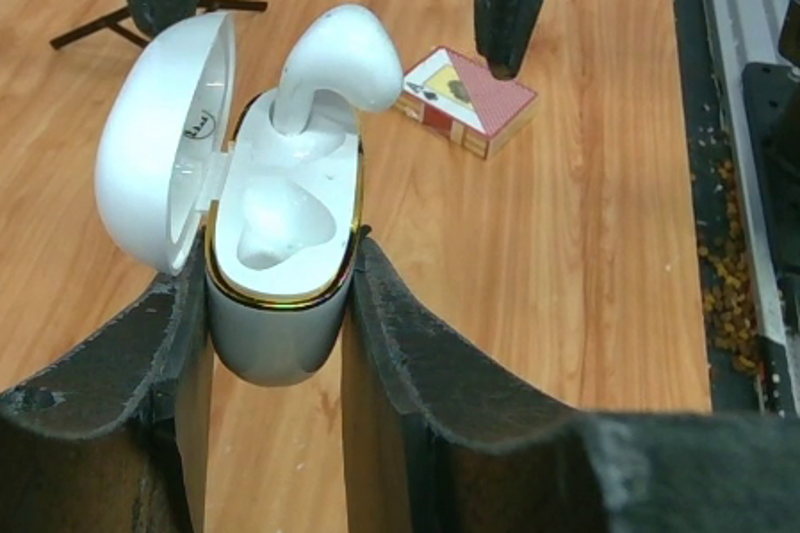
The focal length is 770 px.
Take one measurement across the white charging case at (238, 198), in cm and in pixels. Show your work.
True size ≈ 4.1 cm
Endpoints: (113, 108), (348, 278)
Apparent size = √((348 - 113)² + (278 - 108)²) = 290 px
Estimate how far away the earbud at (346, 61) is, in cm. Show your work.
True size ≈ 1.9 cm
Endpoints: (280, 80), (394, 48)
Apparent size = √((394 - 280)² + (80 - 48)²) = 118 px
Distance = focal length × true size / apparent size = 770 × 1.9 / 118 = 12.4 cm
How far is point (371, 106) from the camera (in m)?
0.125
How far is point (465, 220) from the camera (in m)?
0.517
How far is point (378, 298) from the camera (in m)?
0.112
